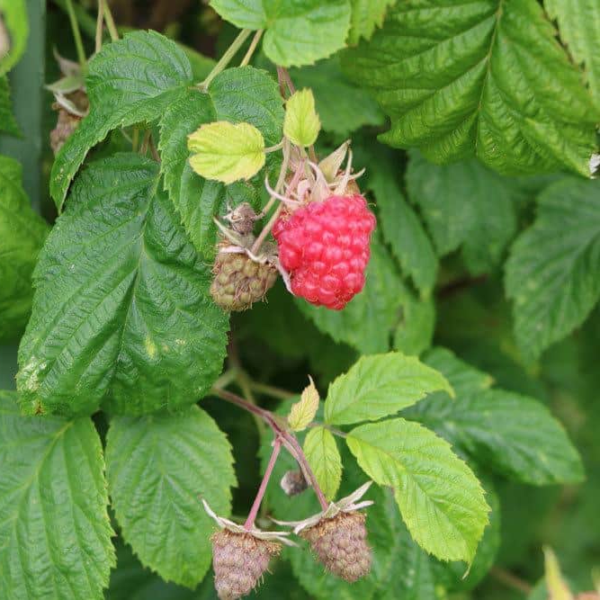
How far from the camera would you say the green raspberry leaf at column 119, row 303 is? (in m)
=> Somewhere near 0.258 metres.
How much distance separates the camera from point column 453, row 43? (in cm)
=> 25.8 centimetres from the camera.
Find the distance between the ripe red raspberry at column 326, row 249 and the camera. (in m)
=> That's 0.229 metres.
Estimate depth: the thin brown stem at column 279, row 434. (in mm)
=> 264 millimetres from the camera.
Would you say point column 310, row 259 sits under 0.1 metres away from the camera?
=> No.
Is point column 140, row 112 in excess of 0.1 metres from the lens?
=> Yes.
